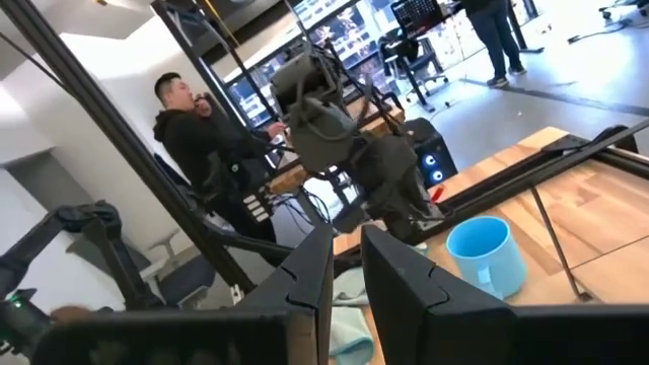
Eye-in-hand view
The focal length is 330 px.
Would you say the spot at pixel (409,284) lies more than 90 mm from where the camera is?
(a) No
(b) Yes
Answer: (a) No
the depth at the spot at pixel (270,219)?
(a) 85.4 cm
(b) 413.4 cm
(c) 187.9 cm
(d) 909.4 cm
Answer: (c) 187.9 cm
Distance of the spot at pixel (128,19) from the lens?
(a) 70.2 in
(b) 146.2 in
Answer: (b) 146.2 in
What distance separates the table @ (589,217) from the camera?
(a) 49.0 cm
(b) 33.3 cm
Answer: (a) 49.0 cm
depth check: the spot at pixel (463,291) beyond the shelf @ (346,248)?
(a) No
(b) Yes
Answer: (a) No
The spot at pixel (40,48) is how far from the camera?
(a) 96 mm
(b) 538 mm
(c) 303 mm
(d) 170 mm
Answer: (b) 538 mm
